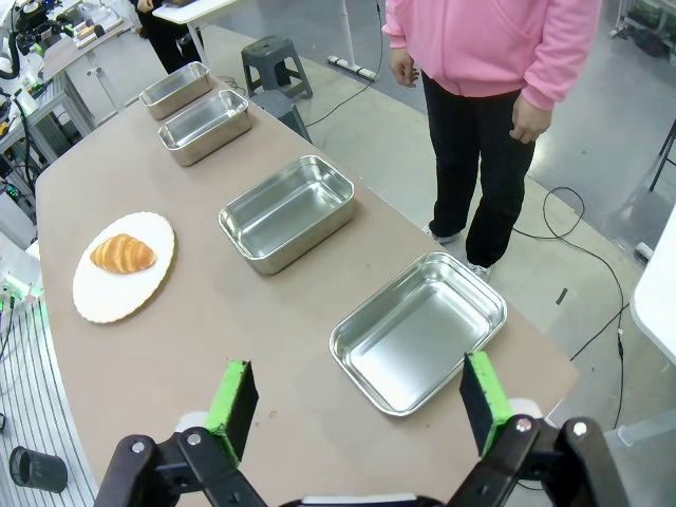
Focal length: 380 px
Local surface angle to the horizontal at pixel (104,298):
7 degrees
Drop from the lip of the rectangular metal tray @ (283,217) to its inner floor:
5.1 cm
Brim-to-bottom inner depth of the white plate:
1.1 cm
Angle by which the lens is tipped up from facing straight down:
35 degrees
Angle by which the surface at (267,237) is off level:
0 degrees
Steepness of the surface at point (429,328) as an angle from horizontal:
2 degrees
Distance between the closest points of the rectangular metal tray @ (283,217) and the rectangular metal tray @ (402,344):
12.8 cm
